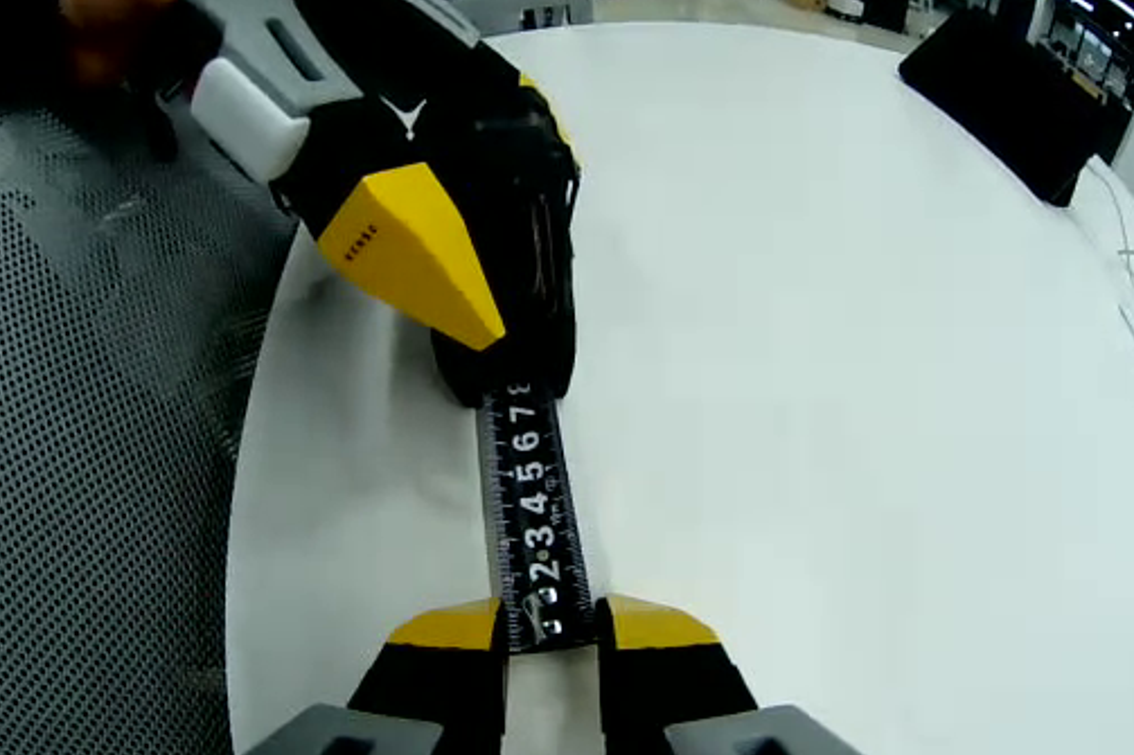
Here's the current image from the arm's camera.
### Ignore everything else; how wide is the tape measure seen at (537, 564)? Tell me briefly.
The tape measure seen at (537, 564) is approximately 0.9 in in width.

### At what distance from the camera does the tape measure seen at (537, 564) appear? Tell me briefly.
The tape measure seen at (537, 564) appears at a camera distance of 4.7 in.

